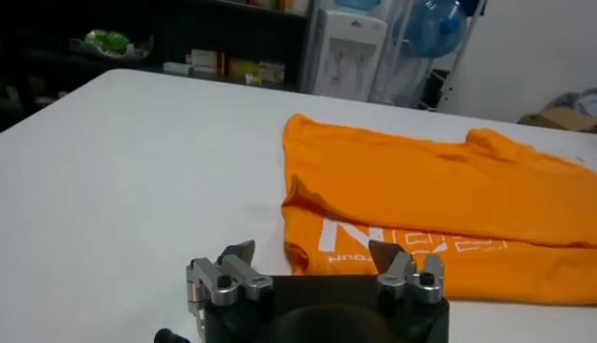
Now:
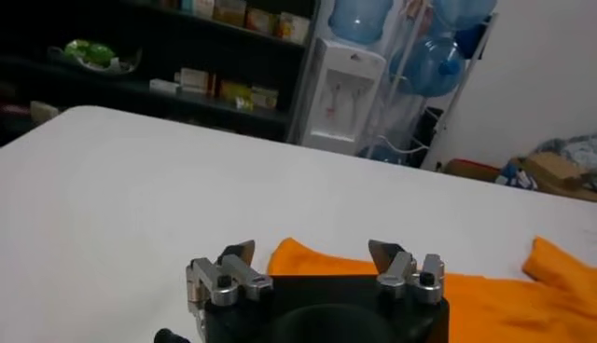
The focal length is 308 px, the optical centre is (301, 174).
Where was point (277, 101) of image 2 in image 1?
[284, 74]
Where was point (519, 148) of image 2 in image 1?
[529, 106]
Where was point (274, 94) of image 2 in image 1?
[281, 68]
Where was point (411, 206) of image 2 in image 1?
[396, 133]
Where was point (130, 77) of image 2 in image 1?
[145, 62]
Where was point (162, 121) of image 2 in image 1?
[182, 79]
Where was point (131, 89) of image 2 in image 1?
hidden
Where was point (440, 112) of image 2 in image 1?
[446, 73]
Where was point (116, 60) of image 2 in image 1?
[131, 46]
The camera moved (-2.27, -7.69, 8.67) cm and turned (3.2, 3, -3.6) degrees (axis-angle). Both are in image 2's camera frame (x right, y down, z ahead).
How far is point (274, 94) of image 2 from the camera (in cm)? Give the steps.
In image 1: (281, 68)
Lens distortion: small
Corrected for the turn = (281, 68) rotated by (-3.2, -3, 3.6) degrees = (271, 85)
Parallax in y = 85 - 94 = -9 px, too small to triangulate
Depth by eye ≈ 169.9 cm
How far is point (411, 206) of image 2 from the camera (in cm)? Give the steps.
In image 1: (396, 133)
Lens distortion: small
Corrected for the turn = (396, 133) rotated by (-3.2, -3, 3.6) degrees = (380, 156)
Parallax in y = 156 - 206 = -50 px
Pixels from centre = 156 - 174 = -18 px
Depth = (focal length × move down - pixels from centre × move ahead) / parallax = (308 × (-7.69) - (-18) × 8.67) / (-50) = (-2368.52 - (-156.06)) / (-50) = -2212.46 / (-50) = 44.2 cm
